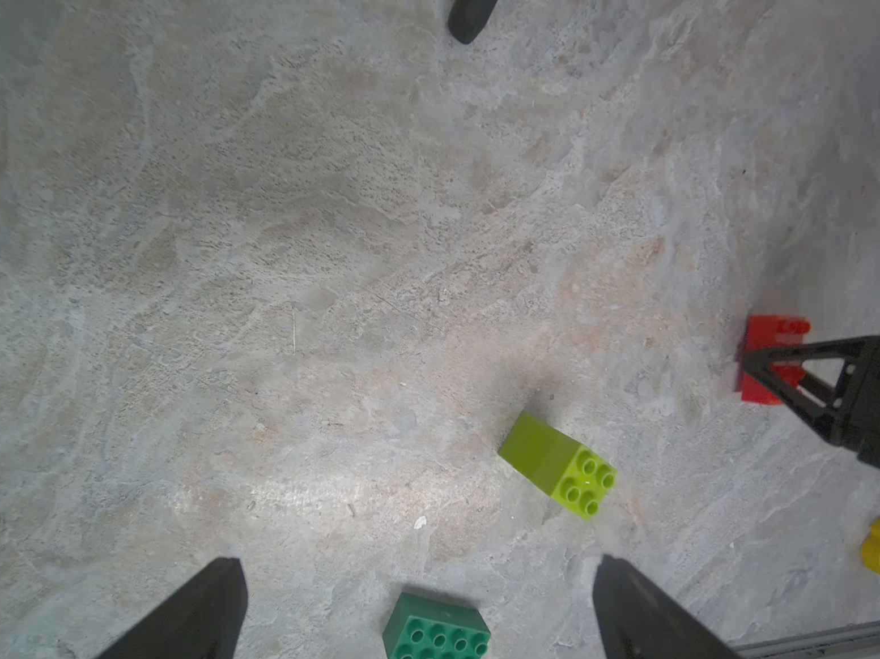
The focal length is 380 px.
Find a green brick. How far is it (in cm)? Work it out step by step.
Location: (434, 633)
Endpoints: (386, 625), (486, 650)
Size in pixels = sqrt((486 - 386)**2 + (650 - 625)**2) = 103 px
True size ~ 6.6 cm
Distance from the camera = focal length * true size / size in pixels = 380 * 6.6 / 103 = 24.3 cm
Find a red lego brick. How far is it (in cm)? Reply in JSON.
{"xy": [770, 331], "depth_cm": 28.7}
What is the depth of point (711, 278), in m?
0.276
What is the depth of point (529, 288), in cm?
23.3
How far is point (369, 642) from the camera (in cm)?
24.0
